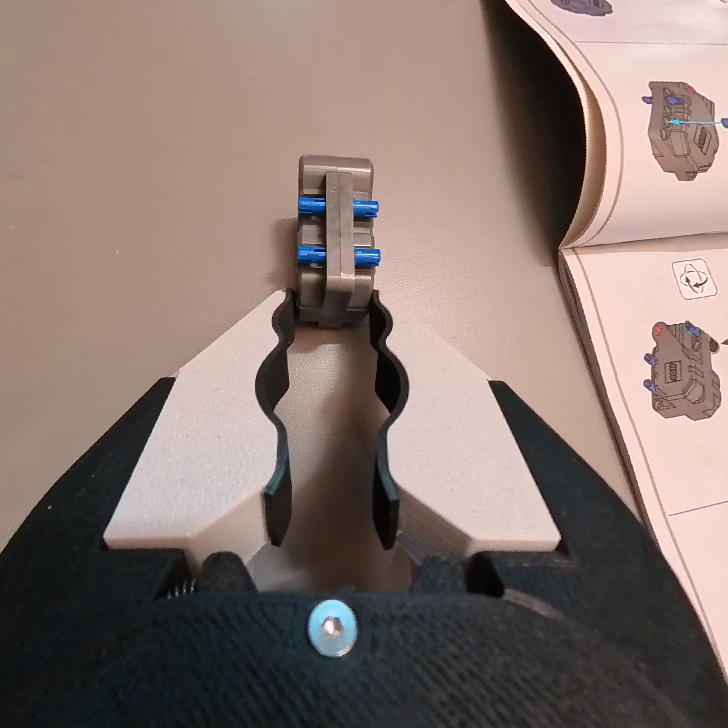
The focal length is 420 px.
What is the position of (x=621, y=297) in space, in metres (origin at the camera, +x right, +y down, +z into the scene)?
(0.099, -0.027, 0.174)

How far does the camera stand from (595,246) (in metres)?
0.175

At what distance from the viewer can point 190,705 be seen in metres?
0.045

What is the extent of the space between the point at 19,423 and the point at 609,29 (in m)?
0.267

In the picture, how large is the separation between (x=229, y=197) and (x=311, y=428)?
0.093m

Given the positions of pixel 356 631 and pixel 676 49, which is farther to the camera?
pixel 676 49

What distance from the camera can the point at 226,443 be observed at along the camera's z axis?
0.254ft

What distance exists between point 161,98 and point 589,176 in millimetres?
168

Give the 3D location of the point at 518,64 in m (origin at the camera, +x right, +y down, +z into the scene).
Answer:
(0.072, -0.142, 0.197)

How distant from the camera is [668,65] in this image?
16.3 centimetres

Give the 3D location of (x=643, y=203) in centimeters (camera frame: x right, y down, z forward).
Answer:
(9.8, -5.7, 15.5)

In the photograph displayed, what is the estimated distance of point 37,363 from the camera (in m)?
0.132

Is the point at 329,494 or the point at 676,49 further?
the point at 676,49

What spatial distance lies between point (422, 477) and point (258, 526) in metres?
0.029

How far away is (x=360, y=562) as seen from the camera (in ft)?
0.455

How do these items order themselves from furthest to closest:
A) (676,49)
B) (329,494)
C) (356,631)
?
(676,49), (329,494), (356,631)

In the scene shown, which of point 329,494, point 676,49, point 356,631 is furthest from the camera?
point 676,49

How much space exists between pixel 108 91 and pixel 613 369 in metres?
0.225

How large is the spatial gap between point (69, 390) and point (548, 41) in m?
0.217

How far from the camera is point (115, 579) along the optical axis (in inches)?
2.27

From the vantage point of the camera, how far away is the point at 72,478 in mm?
69

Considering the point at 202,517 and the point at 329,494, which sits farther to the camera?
the point at 329,494

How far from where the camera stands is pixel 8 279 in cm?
13.5
